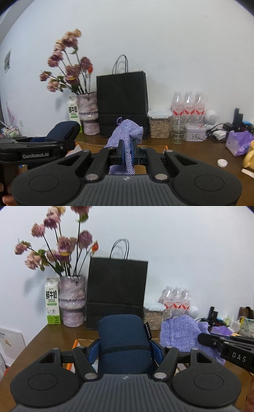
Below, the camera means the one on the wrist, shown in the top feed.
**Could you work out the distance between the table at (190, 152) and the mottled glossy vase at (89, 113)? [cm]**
54.2 centimetres

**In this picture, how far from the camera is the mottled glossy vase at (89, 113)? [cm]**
63.3 centimetres

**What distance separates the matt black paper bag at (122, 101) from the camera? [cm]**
57.4 centimetres

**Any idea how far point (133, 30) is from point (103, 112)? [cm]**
50.7 centimetres

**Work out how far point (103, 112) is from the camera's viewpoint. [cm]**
61.6 centimetres

